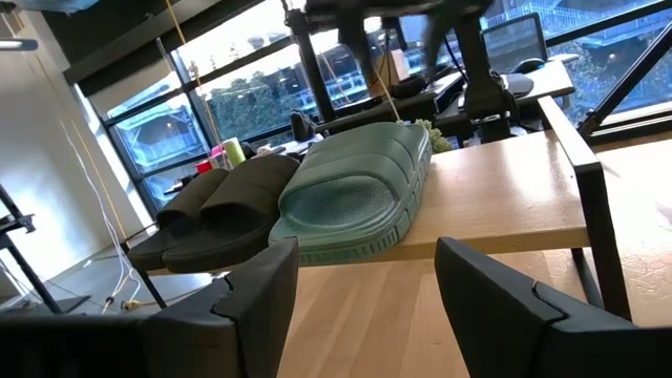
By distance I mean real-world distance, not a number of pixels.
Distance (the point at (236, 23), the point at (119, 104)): 1.8m
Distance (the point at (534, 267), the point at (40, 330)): 0.4m
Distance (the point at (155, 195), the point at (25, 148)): 1.3m
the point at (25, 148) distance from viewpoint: 3.5m
